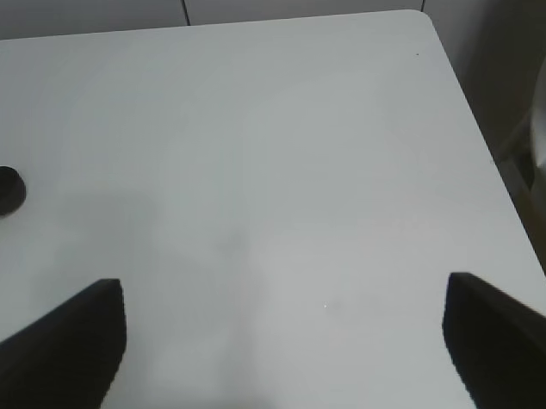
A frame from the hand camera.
**How far off is pixel (92, 49) from whoever took this picture in centimetres?**
60.3 cm

**Check whether the distance from the camera to pixel (120, 248) is below 20 cm.**
No

**What's the distance between pixel (375, 346) and pixel (120, 248) in centimetres?**
26.0 cm

